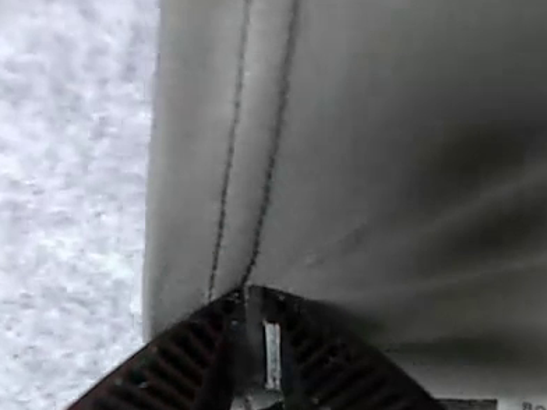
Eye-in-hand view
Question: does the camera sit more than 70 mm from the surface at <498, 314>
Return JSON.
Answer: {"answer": true}

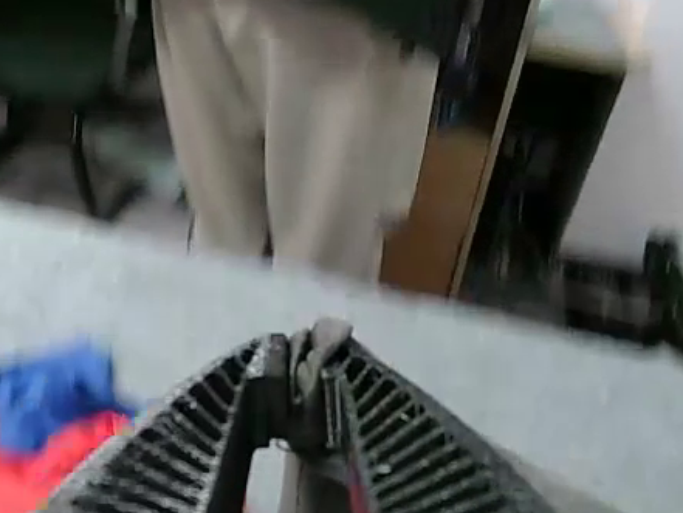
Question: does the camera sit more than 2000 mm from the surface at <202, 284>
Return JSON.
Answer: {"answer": false}

